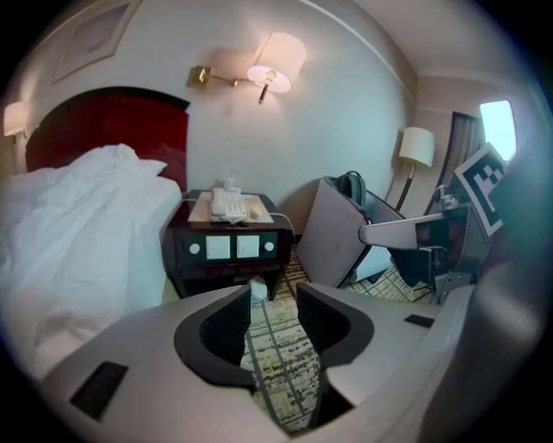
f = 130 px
The slipper at (257, 291) is how far from the camera? A rough figure will do. Reply in plain English.
Depth: 624mm.
How far back from the surface at (251, 284) is the surface at (286, 203) along the optical axis? A rough figure will do. Reply in plain English.
About 403mm.
How far back from the lens is the surface at (341, 130)? A rough figure will do. Reply in plain English.
That's 867mm.
